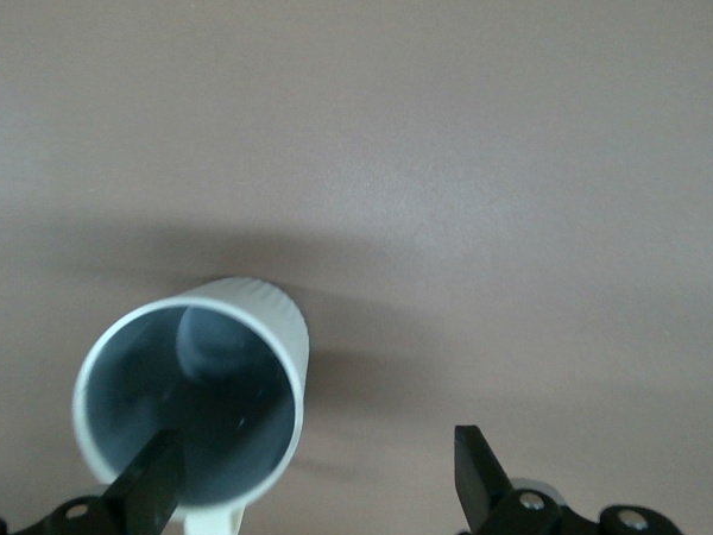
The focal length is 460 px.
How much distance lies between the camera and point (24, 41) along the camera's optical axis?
23.0 cm

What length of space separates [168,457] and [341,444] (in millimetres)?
133

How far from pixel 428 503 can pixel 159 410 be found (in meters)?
0.155

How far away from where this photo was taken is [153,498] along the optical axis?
0.411 feet

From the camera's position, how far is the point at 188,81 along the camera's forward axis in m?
0.234

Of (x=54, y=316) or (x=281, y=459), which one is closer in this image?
(x=281, y=459)

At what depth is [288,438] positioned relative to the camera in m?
0.181

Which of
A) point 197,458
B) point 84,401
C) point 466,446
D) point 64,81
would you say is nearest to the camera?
point 466,446

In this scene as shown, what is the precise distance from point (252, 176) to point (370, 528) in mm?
205

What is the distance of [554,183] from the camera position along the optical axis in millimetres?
246

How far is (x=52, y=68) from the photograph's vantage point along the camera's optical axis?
0.231m

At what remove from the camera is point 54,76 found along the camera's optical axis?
0.760ft

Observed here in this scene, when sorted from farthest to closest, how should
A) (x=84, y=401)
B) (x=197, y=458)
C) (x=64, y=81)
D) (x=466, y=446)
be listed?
(x=64, y=81)
(x=197, y=458)
(x=84, y=401)
(x=466, y=446)

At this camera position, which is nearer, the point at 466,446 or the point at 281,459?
the point at 466,446

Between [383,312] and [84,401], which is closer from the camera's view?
[84,401]

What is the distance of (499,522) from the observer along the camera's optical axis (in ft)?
0.320

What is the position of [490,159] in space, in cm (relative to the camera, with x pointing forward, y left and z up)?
(24.4, -7.1, 5.7)

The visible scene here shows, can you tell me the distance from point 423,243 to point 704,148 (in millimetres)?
160

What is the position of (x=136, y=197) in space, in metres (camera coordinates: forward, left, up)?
(0.238, 0.116, 0.036)

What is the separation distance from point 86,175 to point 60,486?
171mm

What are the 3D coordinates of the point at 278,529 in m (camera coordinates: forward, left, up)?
(0.256, 0.044, -0.148)

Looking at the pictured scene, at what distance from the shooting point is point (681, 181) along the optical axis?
9.79 inches

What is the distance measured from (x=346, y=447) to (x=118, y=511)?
0.157 meters
